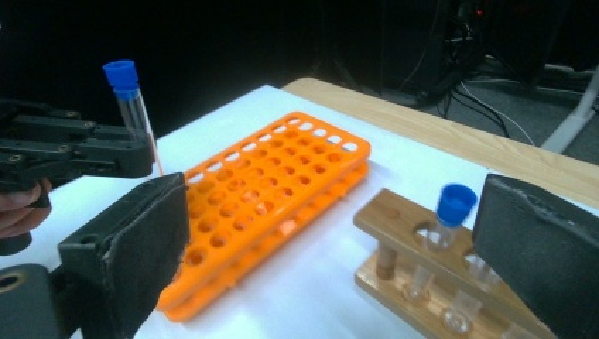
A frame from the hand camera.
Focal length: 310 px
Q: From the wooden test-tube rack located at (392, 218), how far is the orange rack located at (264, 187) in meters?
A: 0.137 meters
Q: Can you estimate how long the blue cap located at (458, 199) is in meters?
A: 0.021 meters
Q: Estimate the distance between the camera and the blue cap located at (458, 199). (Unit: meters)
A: 0.152 meters
